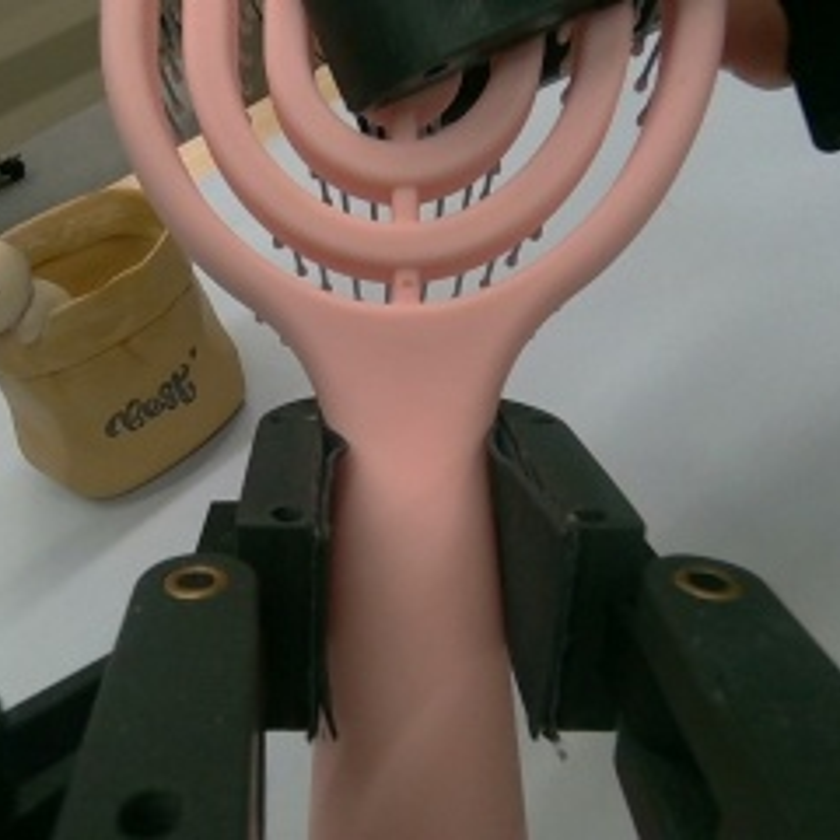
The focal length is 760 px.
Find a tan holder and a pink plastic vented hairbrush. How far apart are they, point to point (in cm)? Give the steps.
Tan holder: at (120, 386), depth: about 24.0 cm
Pink plastic vented hairbrush: at (400, 323), depth: about 8.4 cm
Difference across the image: about 7.3 cm
Depth difference = 24.0 - 8.4 = 15.6 cm
Straight-line distance = sqrt(difference across the image^2 + depth difference^2) = sqrt(7.3^2 + 15.6^2) = 17.2 cm
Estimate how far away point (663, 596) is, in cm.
6.7
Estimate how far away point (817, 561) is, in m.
0.195
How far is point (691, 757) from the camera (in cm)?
6.5
